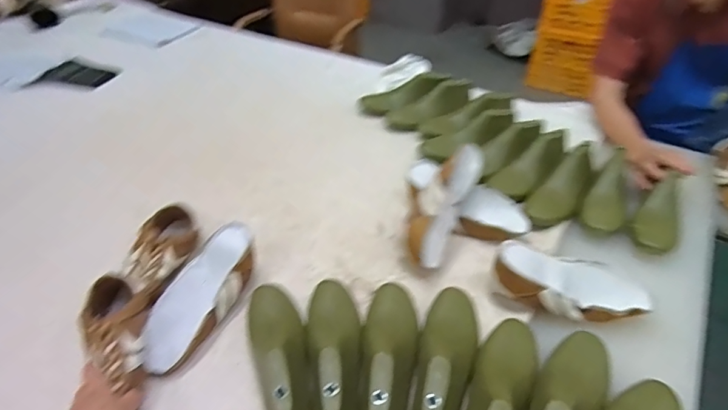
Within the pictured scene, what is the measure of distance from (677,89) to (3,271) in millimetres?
1549

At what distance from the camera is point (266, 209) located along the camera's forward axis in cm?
94.9

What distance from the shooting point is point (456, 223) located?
848mm

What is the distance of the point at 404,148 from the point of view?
3.659 feet

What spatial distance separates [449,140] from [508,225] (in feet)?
0.961

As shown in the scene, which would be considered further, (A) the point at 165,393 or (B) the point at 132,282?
(B) the point at 132,282

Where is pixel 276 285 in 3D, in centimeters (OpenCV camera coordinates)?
(-14.5, 13.3, 77.1)

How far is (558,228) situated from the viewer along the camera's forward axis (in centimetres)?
87.7

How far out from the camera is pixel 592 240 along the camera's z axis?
2.782ft

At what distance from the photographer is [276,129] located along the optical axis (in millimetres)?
1234

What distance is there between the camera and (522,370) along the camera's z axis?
2.077 ft

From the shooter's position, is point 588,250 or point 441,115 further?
point 441,115

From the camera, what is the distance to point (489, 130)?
3.588 feet

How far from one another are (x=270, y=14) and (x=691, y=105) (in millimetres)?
1866

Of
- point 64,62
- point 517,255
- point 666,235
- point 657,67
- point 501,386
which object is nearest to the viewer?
point 501,386

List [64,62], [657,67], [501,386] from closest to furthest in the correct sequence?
[501,386] → [657,67] → [64,62]

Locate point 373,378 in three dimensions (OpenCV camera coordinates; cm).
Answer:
(1.1, 21.1, 56.8)

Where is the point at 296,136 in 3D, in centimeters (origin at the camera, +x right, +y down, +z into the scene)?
(-17.7, -17.8, 121.5)

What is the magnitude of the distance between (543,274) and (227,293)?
1.615ft

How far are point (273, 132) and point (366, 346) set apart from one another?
726 millimetres

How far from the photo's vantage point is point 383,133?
1197mm

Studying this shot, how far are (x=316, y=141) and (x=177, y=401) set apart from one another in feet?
2.388

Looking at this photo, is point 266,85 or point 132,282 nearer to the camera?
point 132,282
